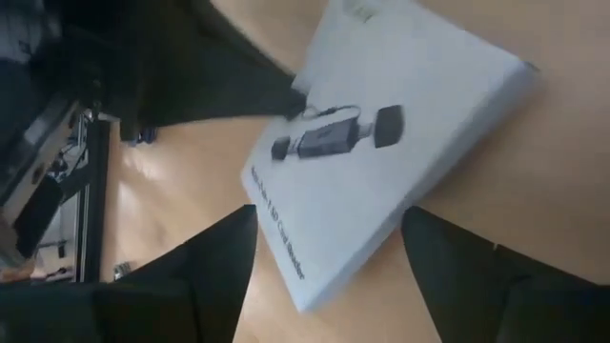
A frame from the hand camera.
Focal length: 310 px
1. In the image from the wrist camera, what shift lines the gripper up on the card located at [382, 163]? Report lengths in centimeters. Digits only. Count left and up as positive.
-1.9, 1.8
2. How far to go forward till I'm level with the card located at [382, 163]? Report lengths in centimeters. Digits only.
1.5
